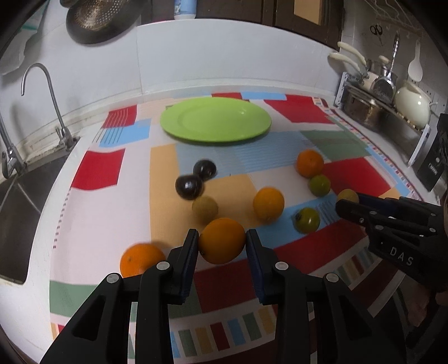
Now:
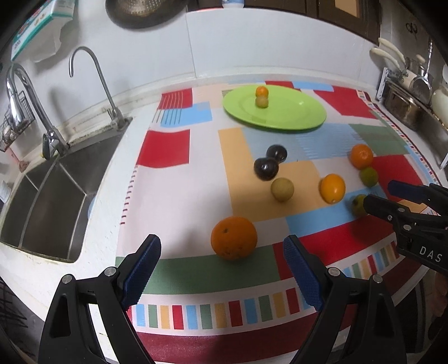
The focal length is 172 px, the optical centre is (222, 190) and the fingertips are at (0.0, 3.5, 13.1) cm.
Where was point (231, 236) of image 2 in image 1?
[134, 266]
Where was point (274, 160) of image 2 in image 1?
[197, 177]
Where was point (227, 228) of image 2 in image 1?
[131, 256]
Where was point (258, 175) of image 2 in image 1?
[180, 194]
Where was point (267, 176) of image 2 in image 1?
[189, 195]
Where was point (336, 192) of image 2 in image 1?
[272, 208]
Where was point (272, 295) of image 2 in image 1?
[194, 330]
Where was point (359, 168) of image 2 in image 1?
[307, 176]
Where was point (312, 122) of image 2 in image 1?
[254, 132]
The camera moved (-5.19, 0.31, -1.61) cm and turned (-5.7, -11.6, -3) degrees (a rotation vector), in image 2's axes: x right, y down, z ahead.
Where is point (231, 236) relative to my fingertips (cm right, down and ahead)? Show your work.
In image 1: (134, 266)
Lens distortion: too large to triangulate
Estimated depth: about 13.8 cm
Right of the camera = (x - centre x) * depth / focal length = (231 - 222) * 13.8 / 172 = 0.7 cm
Down from the camera = (y - centre y) * depth / focal length = (236 - 190) * 13.8 / 172 = 3.7 cm
Offset = (right, down, depth) - fingertips = (0.7, 3.7, 13.8) - (0.0, 3.5, 13.1) = (0.7, 0.2, 0.7) cm
If I closed now, would that point be between the fingertips? maybe
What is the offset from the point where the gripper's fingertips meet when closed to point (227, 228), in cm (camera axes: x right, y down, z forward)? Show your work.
In image 1: (131, 256)
Lens distortion: too large to triangulate
Estimated depth: about 14.4 cm
Right of the camera = (x - centre x) * depth / focal length = (227 - 222) * 14.4 / 172 = 0.4 cm
Down from the camera = (y - centre y) * depth / focal length = (228 - 190) * 14.4 / 172 = 3.2 cm
Offset = (right, down, depth) - fingertips = (0.4, 3.2, 14.4) - (0.0, 3.5, 13.1) = (0.4, -0.3, 1.3) cm
If I closed now, would that point be between the fingertips? maybe
